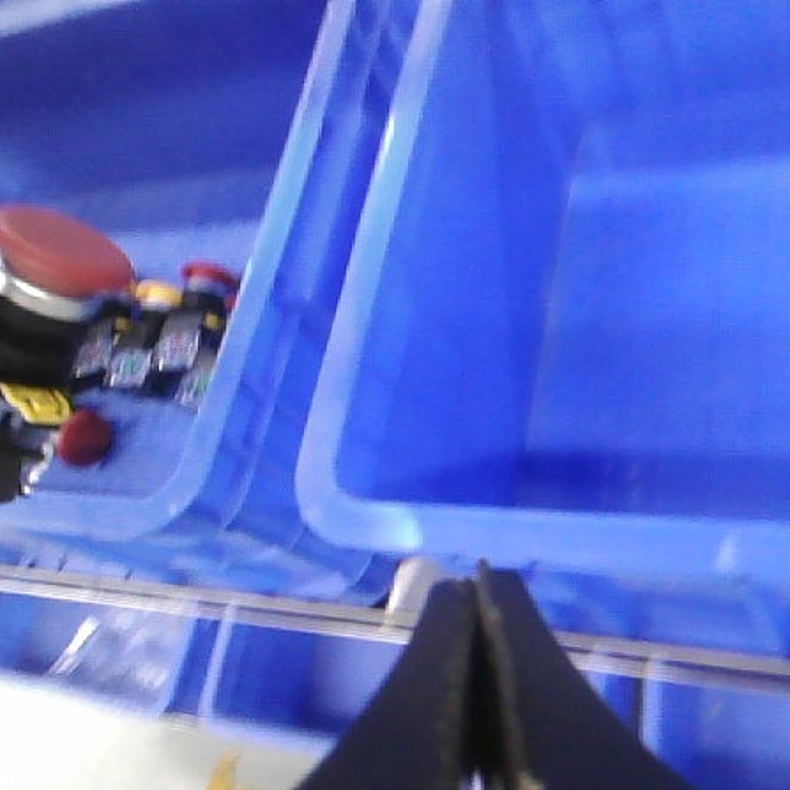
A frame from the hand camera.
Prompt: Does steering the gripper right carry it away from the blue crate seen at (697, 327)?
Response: Nope

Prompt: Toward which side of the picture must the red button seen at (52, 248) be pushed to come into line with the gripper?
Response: Right

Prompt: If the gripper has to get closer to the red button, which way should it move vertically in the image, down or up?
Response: Up

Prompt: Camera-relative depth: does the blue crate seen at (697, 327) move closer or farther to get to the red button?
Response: Closer

